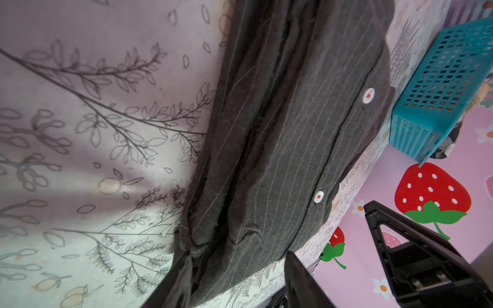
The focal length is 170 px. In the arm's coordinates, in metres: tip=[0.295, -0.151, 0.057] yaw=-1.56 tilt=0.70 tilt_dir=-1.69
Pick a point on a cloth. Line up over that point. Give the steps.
Cloth: pixel (293, 125)
Where the gripper would land: (229, 250)
Error right in the image: about 0.044 m
Error up in the image: about 0.061 m
Image right, in the arm's axes = (cos(yaw), sin(yaw)) = (cos(-1.56), sin(-1.56)) = (0.011, -1.000)
Image up, in the arm's axes = (-sin(yaw), cos(yaw)) = (1.000, 0.011)
Move = error right * image right + error up * image up = 0.044 * (0.011, -1.000) + 0.061 * (1.000, 0.011) = (0.061, -0.043) m
Goal = tip + move = (0.295, -0.151) + (0.061, -0.043) = (0.356, -0.194) m
Length of the move = sqrt(0.061^2 + (-0.043)^2) = 0.075 m
Lined up before the move (within 0.02 m)? 0.075 >= 0.02, so no
